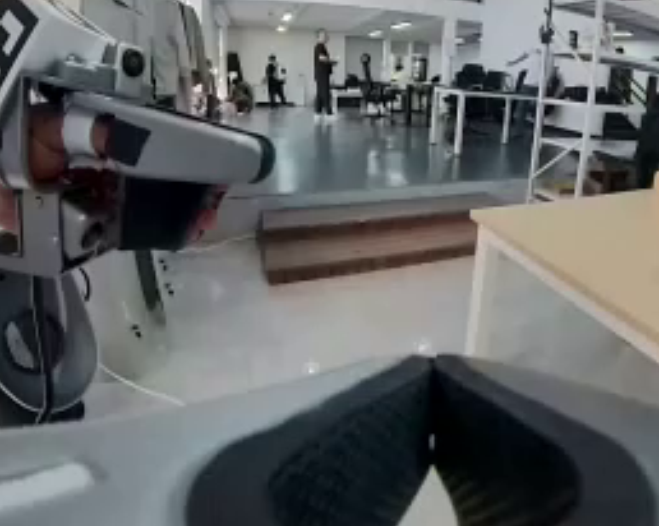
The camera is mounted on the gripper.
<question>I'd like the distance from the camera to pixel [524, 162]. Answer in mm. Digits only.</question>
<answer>3720</answer>
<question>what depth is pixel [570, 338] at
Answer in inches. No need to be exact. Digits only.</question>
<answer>66</answer>
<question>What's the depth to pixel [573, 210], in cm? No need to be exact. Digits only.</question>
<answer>103</answer>
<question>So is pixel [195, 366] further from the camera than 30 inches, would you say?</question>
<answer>Yes.</answer>
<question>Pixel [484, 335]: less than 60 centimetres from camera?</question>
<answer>No.</answer>
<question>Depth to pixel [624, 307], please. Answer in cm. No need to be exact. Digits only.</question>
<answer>58</answer>
